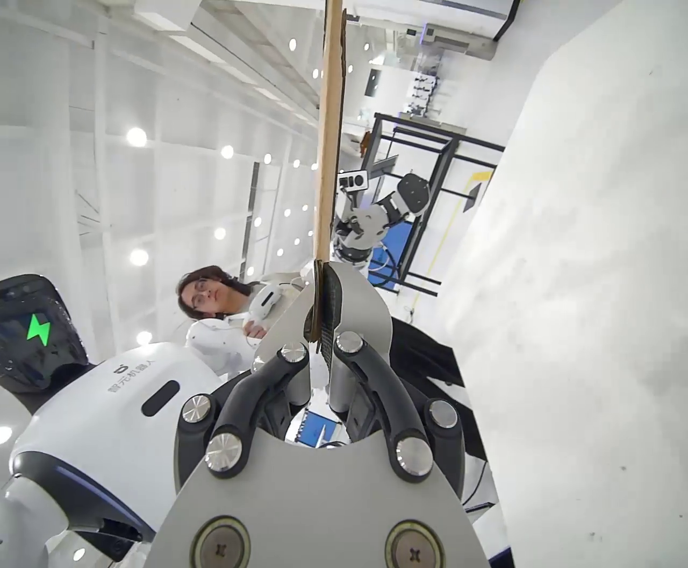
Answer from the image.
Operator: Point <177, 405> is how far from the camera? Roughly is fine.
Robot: Relative to the camera, point <177, 405> sits at a depth of 39 centimetres.
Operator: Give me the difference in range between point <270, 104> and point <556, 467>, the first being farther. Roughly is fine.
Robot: The depth gap between point <556, 467> and the farther point <270, 104> is 442 centimetres.
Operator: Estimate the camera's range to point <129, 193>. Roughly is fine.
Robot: Relative to the camera, point <129, 193> sits at a depth of 305 centimetres.
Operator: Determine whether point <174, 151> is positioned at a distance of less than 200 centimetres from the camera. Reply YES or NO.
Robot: NO
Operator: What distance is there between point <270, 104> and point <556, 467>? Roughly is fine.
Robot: The 3D distance between point <270, 104> and point <556, 467> comes to 566 centimetres.
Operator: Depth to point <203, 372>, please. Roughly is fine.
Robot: The estimated depth of point <203, 372> from the camera is 45 centimetres.
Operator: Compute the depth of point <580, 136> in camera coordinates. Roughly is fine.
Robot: The camera sees point <580, 136> at a depth of 32 centimetres.
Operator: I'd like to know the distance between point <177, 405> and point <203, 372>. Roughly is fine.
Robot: The 3D distance between point <177, 405> and point <203, 372> comes to 7 centimetres.
